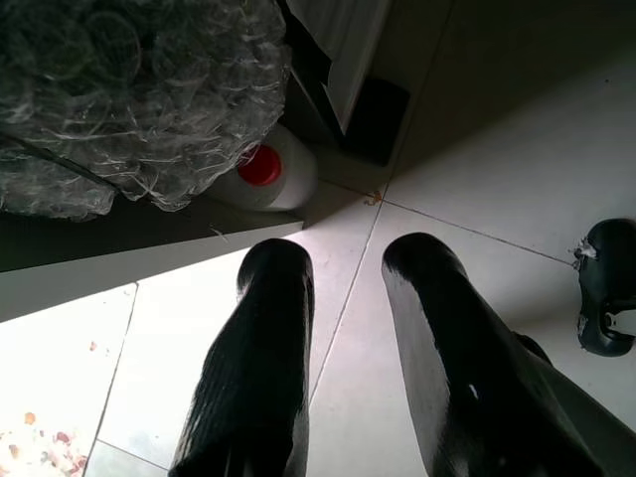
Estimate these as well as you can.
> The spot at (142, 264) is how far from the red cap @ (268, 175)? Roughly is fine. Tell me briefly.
Best guess: 23 cm.
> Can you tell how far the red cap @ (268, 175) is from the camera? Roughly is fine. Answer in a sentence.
The red cap @ (268, 175) sits about 41 cm away.
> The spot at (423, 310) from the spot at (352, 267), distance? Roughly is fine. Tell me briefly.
Close to 58 cm.
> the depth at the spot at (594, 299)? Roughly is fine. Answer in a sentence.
It's roughly 57 cm from the lens.
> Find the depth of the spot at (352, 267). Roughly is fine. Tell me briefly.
About 65 cm from the camera.
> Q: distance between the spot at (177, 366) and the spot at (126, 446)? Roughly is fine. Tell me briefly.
Just about 20 cm.
